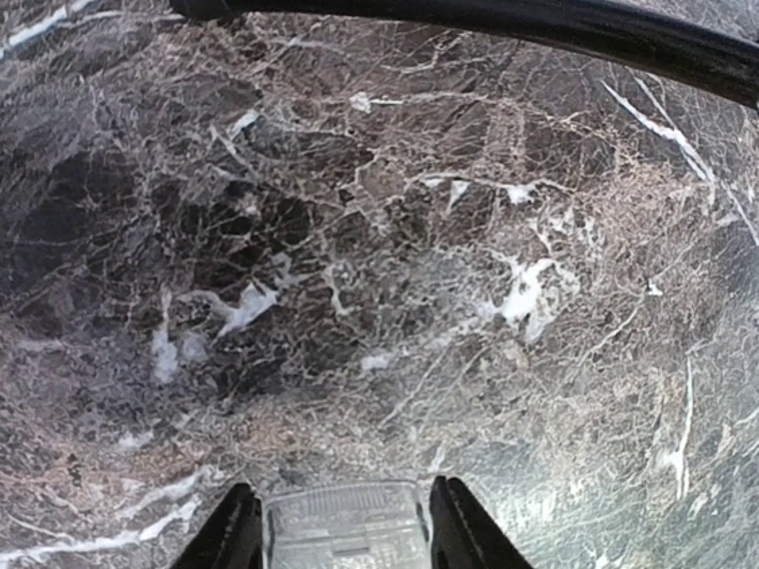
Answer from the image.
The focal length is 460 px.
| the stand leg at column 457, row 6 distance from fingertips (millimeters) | 110 |
